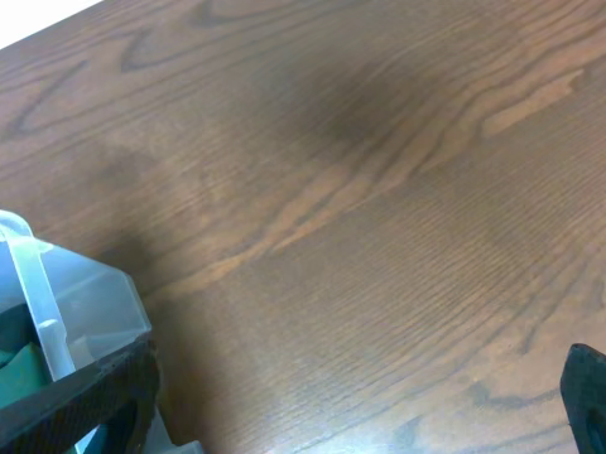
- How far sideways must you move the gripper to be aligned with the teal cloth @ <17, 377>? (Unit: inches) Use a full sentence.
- Relative to the jaws, the side-to-side position of the teal cloth @ <17, 377> is 7.2 inches to the left.
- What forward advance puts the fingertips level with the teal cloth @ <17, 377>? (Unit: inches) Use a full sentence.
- Counting only the direction the gripper points, the teal cloth @ <17, 377> is ahead of the jaw tips by 3.5 inches.
